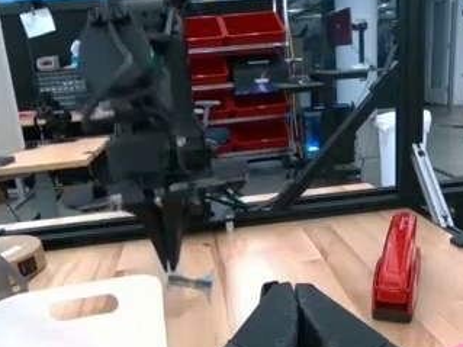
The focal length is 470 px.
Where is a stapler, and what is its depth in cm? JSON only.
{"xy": [399, 260], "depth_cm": 48.7}
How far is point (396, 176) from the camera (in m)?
0.780
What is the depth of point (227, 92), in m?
4.101
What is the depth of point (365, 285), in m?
0.541
